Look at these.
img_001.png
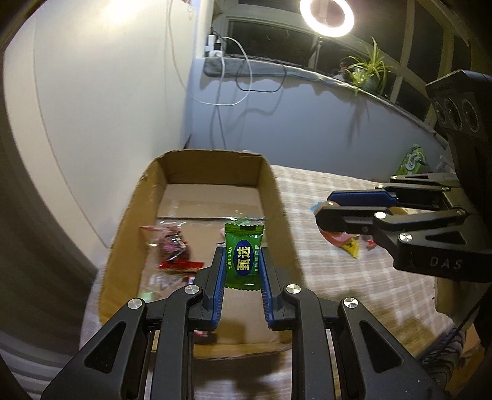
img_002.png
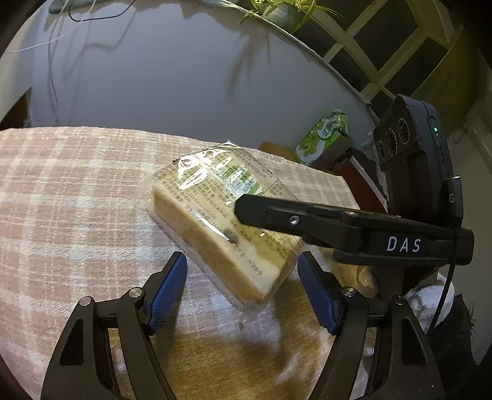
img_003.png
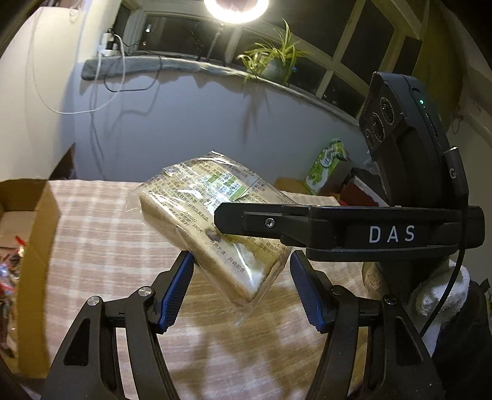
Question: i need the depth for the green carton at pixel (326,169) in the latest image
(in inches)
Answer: About 33.9 inches.

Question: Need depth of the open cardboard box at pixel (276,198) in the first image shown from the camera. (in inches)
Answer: About 9.1 inches.

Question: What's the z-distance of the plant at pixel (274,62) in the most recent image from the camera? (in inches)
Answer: About 21.5 inches.

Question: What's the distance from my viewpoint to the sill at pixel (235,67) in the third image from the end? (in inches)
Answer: About 21.5 inches.

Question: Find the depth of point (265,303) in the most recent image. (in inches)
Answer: About 8.6 inches.

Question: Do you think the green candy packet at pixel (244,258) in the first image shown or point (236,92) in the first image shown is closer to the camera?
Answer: The green candy packet at pixel (244,258) in the first image shown.

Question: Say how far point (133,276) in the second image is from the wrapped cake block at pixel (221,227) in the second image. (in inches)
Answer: About 2.6 inches.

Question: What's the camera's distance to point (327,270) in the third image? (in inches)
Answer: About 11.3 inches.

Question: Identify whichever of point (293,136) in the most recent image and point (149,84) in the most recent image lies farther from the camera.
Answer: Point (293,136) in the most recent image.

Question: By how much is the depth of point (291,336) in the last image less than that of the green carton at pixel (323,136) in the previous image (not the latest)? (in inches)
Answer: 20.5 inches.

